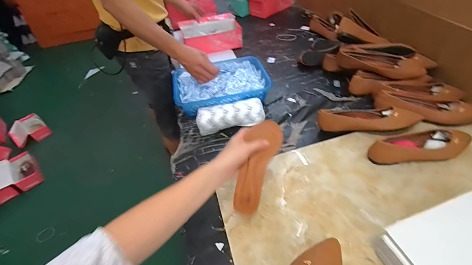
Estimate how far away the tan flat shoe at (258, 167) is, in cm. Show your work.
Opposite edges: (270, 120), (236, 210)
True size across the line of sight ≈ 20.7 cm
Size in the image = √((270 − 236)² + (210 − 120)²) = 96 px
Focal length ≈ 230 px
Depth = focal length × true size ÷ size in the image = 230 × 20.7 ÷ 96 = 49.6 cm
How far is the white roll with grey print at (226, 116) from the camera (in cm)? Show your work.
Opposite edges: (196, 123), (263, 109)
True size across the line of sight ≈ 21.8 cm
Size in the image = √((263 − 196)² + (123 − 109)²) = 68 px
Depth = focal length × true size ÷ size in the image = 230 × 21.8 ÷ 68 = 73.7 cm
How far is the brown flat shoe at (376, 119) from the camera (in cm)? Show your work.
Opposite edges: (317, 119), (423, 118)
True size across the line of sight ≈ 30.2 cm
Size in the image = √((423 − 317)² + (119 − 118)²) = 106 px
Depth = focal length × true size ÷ size in the image = 230 × 30.2 ÷ 106 = 65.5 cm
